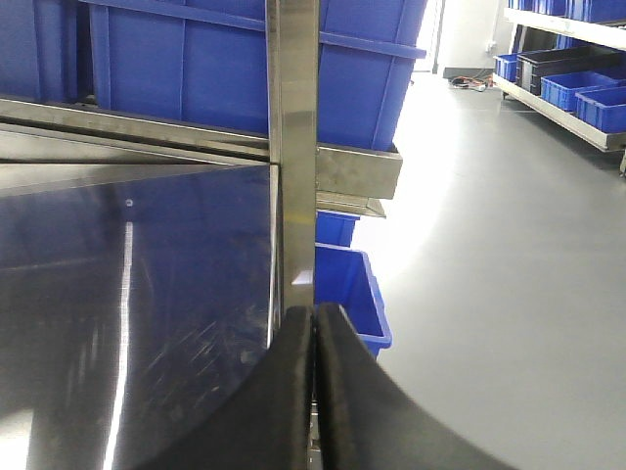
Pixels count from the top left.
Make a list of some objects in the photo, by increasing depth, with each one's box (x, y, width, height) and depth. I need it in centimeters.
1. blue plastic bin: [0, 0, 77, 102], 67.5 cm
2. blue plastic bin: [87, 0, 338, 150], 68.3 cm
3. metal shelf: [0, 97, 402, 102], 71.9 cm
4. blue plastic bin: [315, 244, 77, 112], 129.1 cm
5. blue plastic bin: [576, 87, 50, 46], 272.7 cm
6. metal shelf: [494, 74, 132, 78], 277.4 cm
7. blue plastic bin: [542, 71, 78, 41], 324.9 cm

